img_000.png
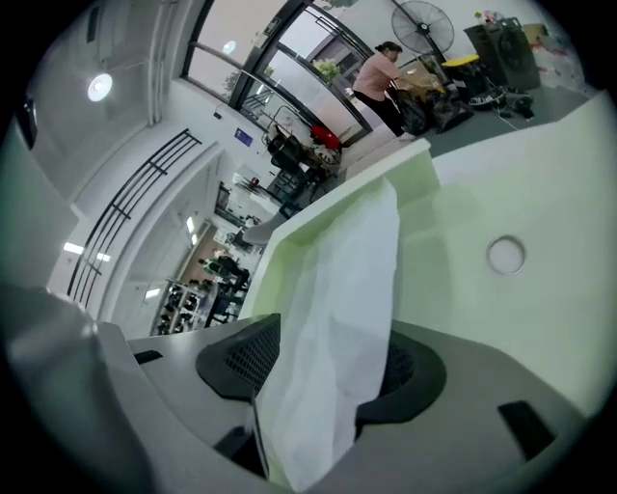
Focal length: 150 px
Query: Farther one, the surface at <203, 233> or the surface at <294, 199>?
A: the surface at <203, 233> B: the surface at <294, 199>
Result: A
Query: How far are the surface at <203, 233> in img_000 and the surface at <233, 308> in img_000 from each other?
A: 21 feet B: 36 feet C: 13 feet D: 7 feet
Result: C
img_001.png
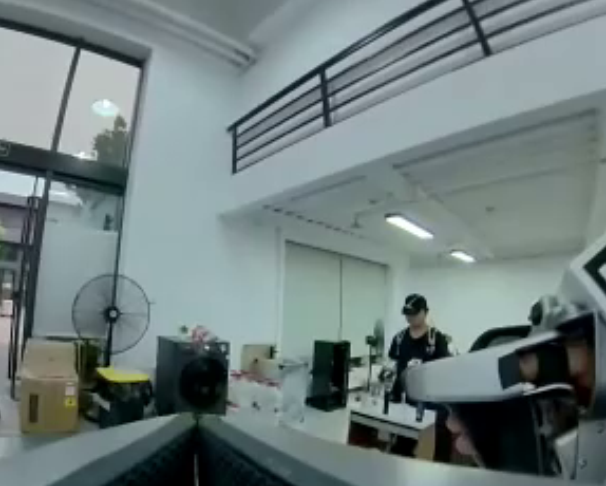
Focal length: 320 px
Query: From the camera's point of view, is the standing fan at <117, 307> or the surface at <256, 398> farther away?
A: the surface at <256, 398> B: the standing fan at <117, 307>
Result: A
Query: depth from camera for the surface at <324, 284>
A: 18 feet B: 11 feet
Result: A
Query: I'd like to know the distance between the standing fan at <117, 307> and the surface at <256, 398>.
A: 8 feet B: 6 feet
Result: B
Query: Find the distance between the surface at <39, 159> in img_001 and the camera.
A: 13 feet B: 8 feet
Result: B
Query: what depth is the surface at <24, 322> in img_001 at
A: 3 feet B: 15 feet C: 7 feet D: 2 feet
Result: C
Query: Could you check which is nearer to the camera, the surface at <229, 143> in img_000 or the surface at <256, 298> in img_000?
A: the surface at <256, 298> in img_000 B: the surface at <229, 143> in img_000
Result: A
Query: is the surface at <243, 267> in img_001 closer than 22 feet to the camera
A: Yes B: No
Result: A
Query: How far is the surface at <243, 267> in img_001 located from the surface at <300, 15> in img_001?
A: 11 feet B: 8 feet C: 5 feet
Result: A
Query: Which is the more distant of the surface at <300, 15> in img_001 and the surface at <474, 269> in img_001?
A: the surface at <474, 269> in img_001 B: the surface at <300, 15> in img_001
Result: A
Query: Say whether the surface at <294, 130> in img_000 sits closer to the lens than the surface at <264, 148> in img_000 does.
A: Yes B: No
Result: A
